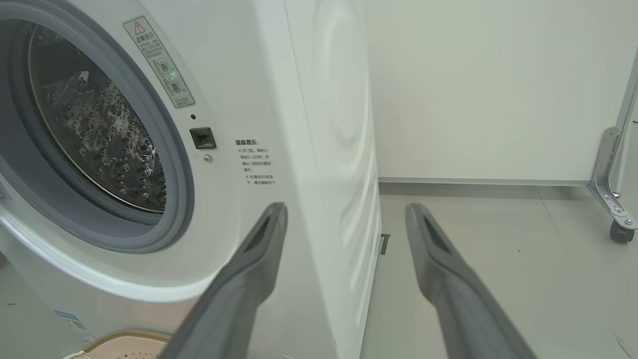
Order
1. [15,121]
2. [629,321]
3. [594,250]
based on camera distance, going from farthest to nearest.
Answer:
[594,250] > [629,321] > [15,121]

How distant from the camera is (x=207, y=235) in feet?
1.242

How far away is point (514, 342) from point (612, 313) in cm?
75.0

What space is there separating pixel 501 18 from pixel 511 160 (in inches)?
14.31

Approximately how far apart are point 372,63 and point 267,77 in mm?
644

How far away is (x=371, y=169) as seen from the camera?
70.4 centimetres

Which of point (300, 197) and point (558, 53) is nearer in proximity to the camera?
point (300, 197)

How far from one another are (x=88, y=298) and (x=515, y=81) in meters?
1.018

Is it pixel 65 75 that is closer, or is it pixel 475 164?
pixel 65 75

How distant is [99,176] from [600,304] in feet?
3.173

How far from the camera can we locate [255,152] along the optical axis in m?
0.277

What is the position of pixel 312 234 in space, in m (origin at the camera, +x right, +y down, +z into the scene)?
(-0.008, 0.057, 0.314)

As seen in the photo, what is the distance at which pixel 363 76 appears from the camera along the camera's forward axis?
23.65 inches

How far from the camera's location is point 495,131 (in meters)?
0.808

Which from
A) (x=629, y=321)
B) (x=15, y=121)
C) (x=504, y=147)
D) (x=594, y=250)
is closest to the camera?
(x=15, y=121)

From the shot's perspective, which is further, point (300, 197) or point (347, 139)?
point (347, 139)

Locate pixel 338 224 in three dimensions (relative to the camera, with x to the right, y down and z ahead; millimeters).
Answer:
(24, 60, 408)

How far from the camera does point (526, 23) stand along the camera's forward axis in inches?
26.78

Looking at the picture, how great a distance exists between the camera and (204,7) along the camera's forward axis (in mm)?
230

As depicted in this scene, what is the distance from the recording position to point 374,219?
75.2 centimetres

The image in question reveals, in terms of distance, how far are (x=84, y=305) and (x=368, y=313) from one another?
54.4cm

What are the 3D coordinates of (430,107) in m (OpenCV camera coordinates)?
(0.300, -0.197, 0.829)

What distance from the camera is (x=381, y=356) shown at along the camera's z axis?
1.788 ft
